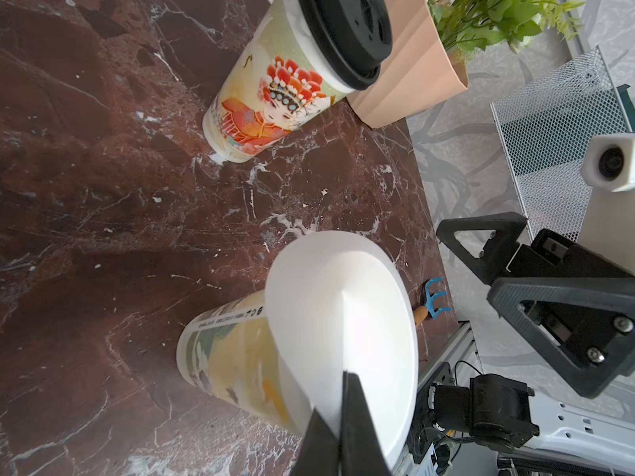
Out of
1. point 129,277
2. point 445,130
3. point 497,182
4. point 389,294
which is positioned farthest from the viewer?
point 445,130

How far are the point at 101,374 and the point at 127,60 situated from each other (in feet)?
0.79

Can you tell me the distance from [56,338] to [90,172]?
0.361ft

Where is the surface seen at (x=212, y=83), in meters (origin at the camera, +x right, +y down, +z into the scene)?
(-0.115, -0.162, 0.309)

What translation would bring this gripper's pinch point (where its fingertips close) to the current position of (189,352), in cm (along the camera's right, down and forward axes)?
(-9.8, 2.6, 10.3)

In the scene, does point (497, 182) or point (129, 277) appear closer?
point (129, 277)

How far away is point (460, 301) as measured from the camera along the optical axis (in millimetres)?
709

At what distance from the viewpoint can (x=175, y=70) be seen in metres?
0.28

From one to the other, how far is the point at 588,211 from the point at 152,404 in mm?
351

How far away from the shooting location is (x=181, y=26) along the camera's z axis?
29.9 centimetres

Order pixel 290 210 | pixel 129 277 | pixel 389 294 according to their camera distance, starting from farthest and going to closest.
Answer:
pixel 290 210 → pixel 129 277 → pixel 389 294

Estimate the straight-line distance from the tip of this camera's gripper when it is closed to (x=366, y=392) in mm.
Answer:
9

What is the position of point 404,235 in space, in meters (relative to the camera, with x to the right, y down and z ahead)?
(0.186, -0.006, 0.552)

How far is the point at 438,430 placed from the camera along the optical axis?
1.459 feet

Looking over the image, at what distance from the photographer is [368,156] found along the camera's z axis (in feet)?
1.71

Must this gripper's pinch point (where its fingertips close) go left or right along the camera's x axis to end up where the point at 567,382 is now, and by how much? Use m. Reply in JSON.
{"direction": "right", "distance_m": 0.134}

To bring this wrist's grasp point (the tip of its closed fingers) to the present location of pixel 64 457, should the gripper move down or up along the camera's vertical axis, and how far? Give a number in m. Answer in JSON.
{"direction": "down", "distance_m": 0.073}

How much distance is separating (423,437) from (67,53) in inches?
23.31

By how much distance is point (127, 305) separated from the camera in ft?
0.69

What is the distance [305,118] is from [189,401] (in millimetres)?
239

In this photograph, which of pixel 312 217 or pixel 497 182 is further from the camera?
pixel 497 182

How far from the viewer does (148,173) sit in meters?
0.24

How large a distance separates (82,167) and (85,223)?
0.04 meters

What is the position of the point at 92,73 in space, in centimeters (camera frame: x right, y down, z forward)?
(-17.9, -12.5, 23.2)

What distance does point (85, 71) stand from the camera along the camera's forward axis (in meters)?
0.23

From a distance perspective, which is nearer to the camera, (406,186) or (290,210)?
(290,210)

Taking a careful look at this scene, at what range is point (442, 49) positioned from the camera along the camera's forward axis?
372 mm
